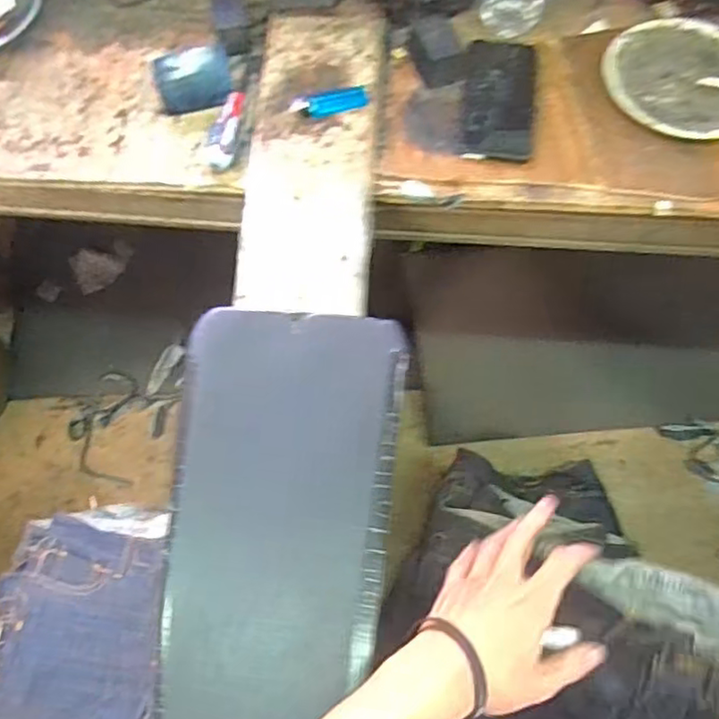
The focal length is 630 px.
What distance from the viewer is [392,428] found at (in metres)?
0.547

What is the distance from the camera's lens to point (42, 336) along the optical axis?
58.58 inches

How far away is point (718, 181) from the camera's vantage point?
0.701m

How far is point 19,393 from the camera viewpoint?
4.762 feet

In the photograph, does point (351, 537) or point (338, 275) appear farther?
point (338, 275)

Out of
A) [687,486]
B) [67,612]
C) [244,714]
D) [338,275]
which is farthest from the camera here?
[687,486]

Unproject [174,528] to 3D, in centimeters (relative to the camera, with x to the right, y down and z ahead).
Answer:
(-15.4, 14.1, 50.3)

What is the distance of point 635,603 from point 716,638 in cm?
8.9

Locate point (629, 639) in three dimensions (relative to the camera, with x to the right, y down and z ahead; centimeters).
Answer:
(27.8, 29.3, 66.3)

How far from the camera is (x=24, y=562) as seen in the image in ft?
2.584

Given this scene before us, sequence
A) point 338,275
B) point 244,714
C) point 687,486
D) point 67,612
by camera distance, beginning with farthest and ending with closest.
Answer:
point 687,486, point 67,612, point 338,275, point 244,714

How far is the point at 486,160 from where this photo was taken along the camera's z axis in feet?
2.292

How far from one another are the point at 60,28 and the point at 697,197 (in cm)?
76.2

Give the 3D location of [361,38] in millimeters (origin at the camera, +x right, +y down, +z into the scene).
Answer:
(-1, -367, 752)

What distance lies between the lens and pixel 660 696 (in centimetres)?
62.5

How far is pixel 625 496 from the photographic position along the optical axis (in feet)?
4.702

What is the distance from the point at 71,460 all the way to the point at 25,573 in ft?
2.089

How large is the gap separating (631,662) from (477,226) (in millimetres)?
493

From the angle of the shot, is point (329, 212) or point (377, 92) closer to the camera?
point (329, 212)

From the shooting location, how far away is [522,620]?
419 mm

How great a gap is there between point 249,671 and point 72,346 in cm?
126.3

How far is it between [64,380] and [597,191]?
1.293m

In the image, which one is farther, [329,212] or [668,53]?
[668,53]
